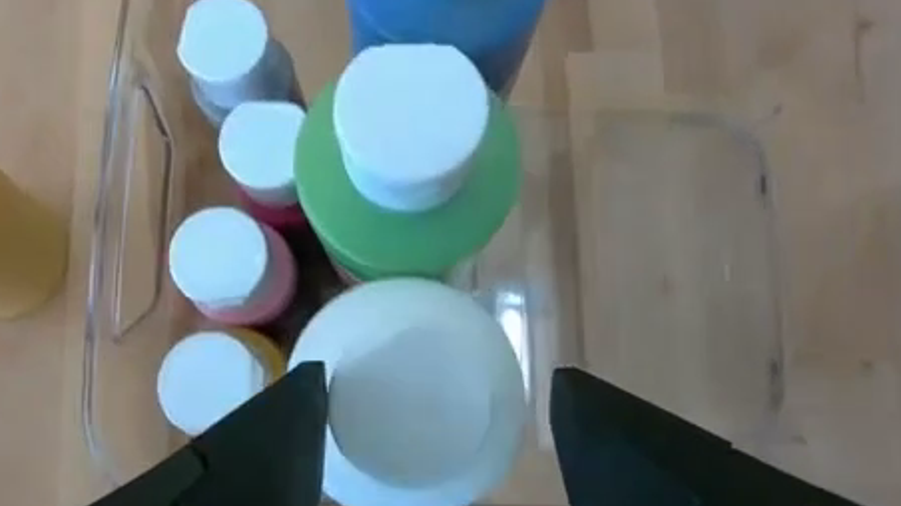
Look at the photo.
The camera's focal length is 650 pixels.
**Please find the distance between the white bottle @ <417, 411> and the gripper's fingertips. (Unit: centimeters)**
0.6 centimeters

